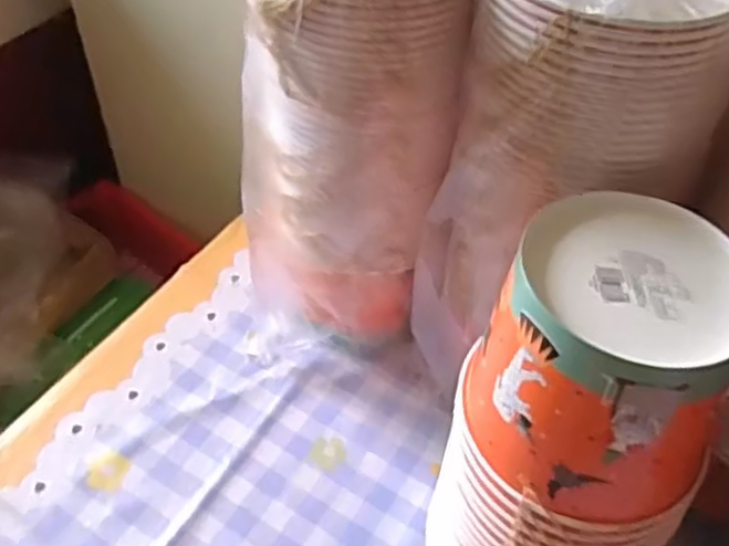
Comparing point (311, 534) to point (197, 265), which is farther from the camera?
point (197, 265)

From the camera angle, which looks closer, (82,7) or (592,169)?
(592,169)

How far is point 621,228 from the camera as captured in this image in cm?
46.7

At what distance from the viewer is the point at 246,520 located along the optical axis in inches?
27.24

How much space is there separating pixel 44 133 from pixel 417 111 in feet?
2.72

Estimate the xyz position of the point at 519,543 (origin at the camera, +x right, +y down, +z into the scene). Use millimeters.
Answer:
(97, 168, 513)

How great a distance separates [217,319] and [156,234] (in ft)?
1.82

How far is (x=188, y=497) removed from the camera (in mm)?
697

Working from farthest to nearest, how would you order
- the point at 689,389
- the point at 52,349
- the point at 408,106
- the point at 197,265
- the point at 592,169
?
1. the point at 52,349
2. the point at 197,265
3. the point at 408,106
4. the point at 592,169
5. the point at 689,389

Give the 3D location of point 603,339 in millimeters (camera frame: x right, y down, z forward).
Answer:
(122, 33, 408)

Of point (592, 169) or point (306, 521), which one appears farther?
point (306, 521)

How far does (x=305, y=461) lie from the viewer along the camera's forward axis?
0.73 meters

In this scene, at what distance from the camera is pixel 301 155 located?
0.63 m

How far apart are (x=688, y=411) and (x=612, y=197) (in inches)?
5.19

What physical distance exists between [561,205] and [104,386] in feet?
1.62

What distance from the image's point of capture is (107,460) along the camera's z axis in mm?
722

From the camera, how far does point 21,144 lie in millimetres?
1184

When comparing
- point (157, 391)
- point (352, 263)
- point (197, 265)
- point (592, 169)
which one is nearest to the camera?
point (592, 169)

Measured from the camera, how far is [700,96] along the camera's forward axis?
46.8cm

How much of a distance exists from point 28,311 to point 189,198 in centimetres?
36.5

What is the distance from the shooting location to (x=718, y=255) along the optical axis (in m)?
0.45

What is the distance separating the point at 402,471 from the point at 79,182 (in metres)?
0.77

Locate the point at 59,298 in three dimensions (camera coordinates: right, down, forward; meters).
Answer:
(-0.411, 0.033, 1.086)
